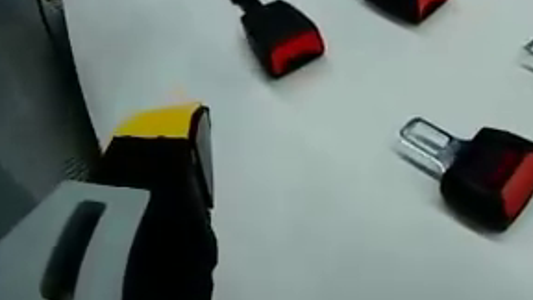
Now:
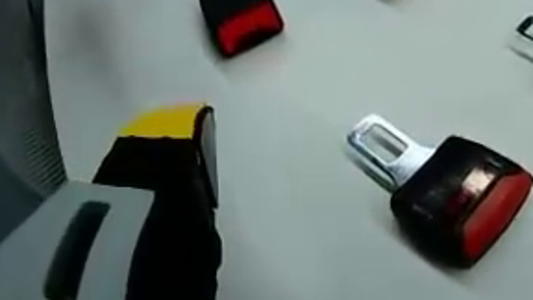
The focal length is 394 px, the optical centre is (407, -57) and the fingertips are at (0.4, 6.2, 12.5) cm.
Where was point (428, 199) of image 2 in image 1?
[472, 173]
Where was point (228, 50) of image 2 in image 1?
[276, 72]
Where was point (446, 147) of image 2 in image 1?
[481, 135]
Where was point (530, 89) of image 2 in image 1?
out of view
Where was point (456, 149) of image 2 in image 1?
[488, 136]
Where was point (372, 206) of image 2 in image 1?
[419, 189]
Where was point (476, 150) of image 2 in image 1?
[505, 136]
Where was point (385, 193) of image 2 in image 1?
[430, 178]
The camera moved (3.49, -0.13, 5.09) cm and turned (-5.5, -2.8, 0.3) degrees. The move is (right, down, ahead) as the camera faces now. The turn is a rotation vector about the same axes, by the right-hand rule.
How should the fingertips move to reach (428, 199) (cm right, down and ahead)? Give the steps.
In image 1: (472, 173)
Lens distortion: large, but it has little effect on this depth
Corrected for the turn = (472, 173) rotated by (5.5, 2.8, -0.3) degrees = (489, 126)
Shift in y = 126 - 199 = -73 px
Pixels from centre = 126 - (-57) = 183 px
Depth = (focal length * move down - pixels from centre * move ahead) / shift = (394 * (-0.13) - 183 * 5.09) / (-73) = (-51.22 - 931.47) / (-73) = -982.69 / (-73) = 13.5 cm
Right of the camera ~ 0.8 cm
Down from the camera ~ 10.4 cm
Offset = (right, down, depth) - fingertips = (0.8, 10.4, 13.5) - (0.4, 6.2, 12.5) = (0.4, 4.2, 1.0) cm
Between the fingers? no
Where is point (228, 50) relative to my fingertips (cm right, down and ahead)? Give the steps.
In image 1: (276, 72)
Lens distortion: too large to triangulate
Estimated depth ~ 23.6 cm
Right of the camera ~ -11.9 cm
Down from the camera ~ 7.2 cm
Offset = (right, down, depth) - fingertips = (-11.9, 7.2, 23.6) - (0.4, 6.2, 12.5) = (-12.3, 1.0, 11.1) cm
Between the fingers? no
